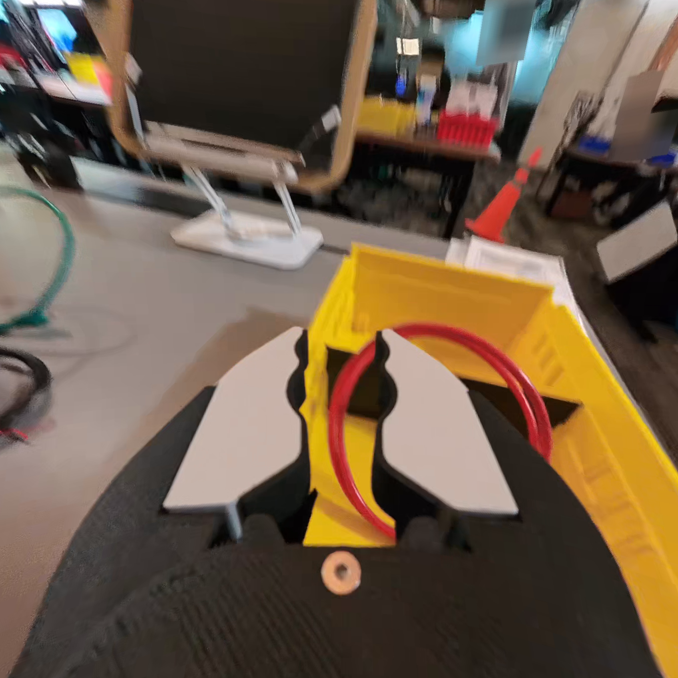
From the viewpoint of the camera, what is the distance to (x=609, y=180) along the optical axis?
11.813 feet

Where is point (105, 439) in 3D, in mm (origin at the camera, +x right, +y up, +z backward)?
(-183, -81, -255)

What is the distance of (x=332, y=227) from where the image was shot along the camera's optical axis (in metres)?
0.677

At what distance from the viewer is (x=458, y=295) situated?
0.350 meters

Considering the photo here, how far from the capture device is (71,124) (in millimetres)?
2066

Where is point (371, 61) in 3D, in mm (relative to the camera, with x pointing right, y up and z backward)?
(392, 3182, -3853)

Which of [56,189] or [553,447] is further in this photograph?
[56,189]

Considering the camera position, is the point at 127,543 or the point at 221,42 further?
the point at 221,42

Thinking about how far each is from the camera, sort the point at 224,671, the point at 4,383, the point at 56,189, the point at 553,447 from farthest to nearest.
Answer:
the point at 56,189 > the point at 4,383 > the point at 553,447 > the point at 224,671

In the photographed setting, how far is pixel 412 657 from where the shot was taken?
0.132 ft

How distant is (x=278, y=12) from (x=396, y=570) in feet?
1.789

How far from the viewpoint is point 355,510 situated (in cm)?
22.8

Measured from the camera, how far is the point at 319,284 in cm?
48.6

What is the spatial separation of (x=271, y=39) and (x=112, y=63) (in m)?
0.220

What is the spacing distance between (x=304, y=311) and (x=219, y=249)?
0.681 feet

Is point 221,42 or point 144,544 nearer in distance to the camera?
point 144,544

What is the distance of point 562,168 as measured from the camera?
13.089 ft

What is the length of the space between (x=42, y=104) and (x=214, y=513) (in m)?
2.805

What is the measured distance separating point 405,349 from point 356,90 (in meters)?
0.411

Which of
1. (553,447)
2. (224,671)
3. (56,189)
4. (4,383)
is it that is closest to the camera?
(224,671)

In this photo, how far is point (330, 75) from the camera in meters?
0.393

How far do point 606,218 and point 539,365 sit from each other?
16.170 feet

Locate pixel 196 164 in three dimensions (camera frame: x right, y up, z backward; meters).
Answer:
(-0.188, 0.231, -0.444)
